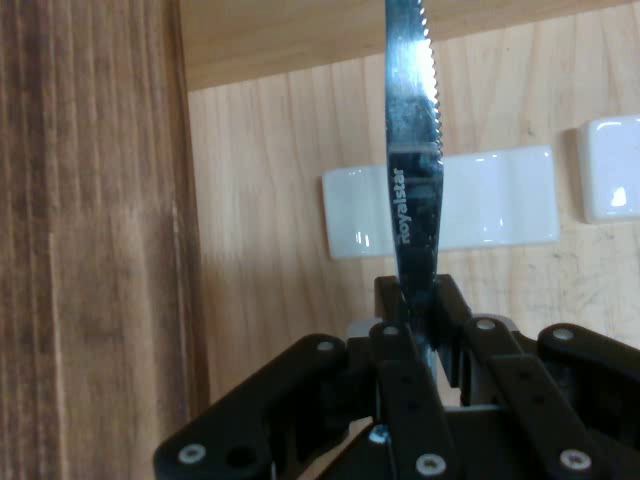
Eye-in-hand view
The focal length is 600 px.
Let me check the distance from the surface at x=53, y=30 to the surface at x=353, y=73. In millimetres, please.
141

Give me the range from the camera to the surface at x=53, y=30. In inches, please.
8.8

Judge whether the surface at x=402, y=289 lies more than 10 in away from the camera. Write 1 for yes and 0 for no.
0

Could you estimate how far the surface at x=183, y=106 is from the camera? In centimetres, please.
22.4

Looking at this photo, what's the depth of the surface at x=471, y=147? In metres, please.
0.289

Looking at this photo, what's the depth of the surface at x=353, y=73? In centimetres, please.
30.7

